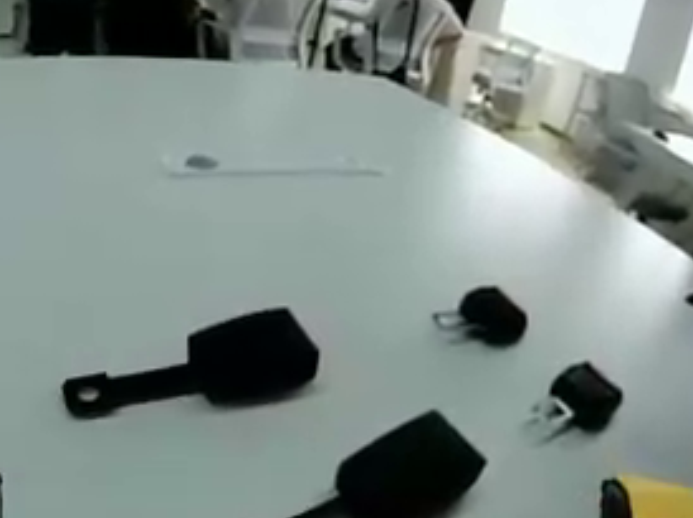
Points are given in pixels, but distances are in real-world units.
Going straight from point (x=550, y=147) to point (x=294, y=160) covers 375.3 cm.
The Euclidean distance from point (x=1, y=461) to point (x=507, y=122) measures 446.7 cm.
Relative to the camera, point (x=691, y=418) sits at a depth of 39.5 cm.
